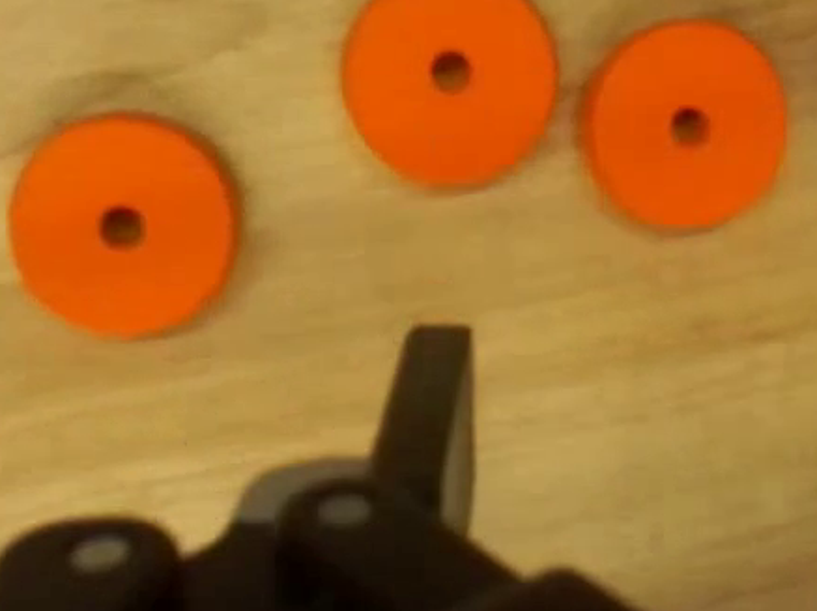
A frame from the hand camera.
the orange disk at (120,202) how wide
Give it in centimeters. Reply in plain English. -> Close to 3.5 cm.
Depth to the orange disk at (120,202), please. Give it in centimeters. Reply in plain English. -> The depth is 22.3 cm.
